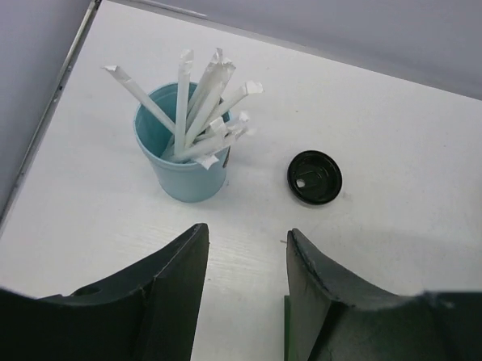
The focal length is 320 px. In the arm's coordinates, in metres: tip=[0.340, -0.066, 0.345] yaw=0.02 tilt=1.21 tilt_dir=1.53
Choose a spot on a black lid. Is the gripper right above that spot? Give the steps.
Black lid: at (313, 172)
Going straight down, the gripper lands at: (219, 278)
Offset right in the image ≈ 0.143 m
Offset up in the image ≈ 0.170 m
Image right, in the arm's axes = (cos(yaw), sin(yaw)) = (cos(0.02), sin(0.02)) = (1.000, 0.020)
Image up, in the arm's axes = (-sin(yaw), cos(yaw)) = (-0.020, 1.000)
Move = offset right × image right + offset up × image up = 0.143 × (1.000, 0.020) + 0.170 × (-0.020, 1.000) = (0.140, 0.173) m
Target = tip + move = (0.340, -0.066) + (0.140, 0.173) = (0.480, 0.107) m
Length of the move = √(0.140² + 0.173²) = 0.223 m
Lined up (within 0.02 m)? 0.223 ≥ 0.02, so no
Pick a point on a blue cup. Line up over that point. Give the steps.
Blue cup: at (188, 182)
Going straight down, the gripper lands at: (219, 278)
Offset right in the image ≈ -0.048 m
Offset up in the image ≈ 0.108 m
Image right, in the arm's axes = (cos(yaw), sin(yaw)) = (cos(0.02), sin(0.02)) = (1.000, 0.020)
Image up, in the arm's axes = (-sin(yaw), cos(yaw)) = (-0.020, 1.000)
Move = offset right × image right + offset up × image up = -0.048 × (1.000, 0.020) + 0.108 × (-0.020, 1.000) = (-0.050, 0.107) m
Target = tip + move = (0.340, -0.066) + (-0.050, 0.107) = (0.290, 0.041) m
Length of the move = √((-0.050)² + 0.107²) = 0.118 m
Lined up already (within 0.02 m)? 0.118 ≥ 0.02, so no
